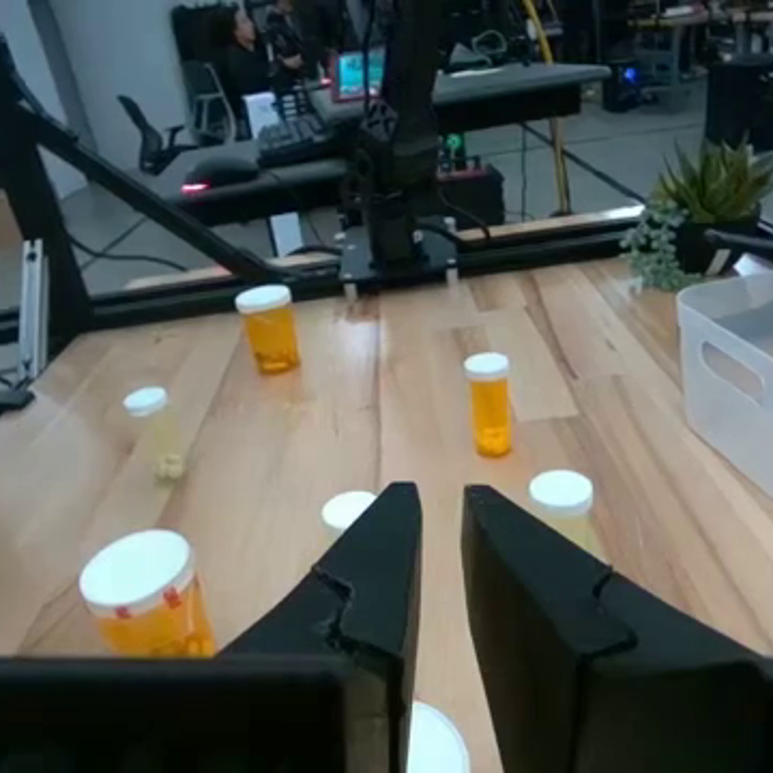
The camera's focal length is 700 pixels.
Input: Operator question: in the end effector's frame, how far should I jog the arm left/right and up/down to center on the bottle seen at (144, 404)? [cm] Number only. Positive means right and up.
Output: [-16, -11]
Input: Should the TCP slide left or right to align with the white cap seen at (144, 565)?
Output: left
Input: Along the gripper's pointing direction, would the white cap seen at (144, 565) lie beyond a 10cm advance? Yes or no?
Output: yes
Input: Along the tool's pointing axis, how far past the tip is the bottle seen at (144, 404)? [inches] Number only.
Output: 12
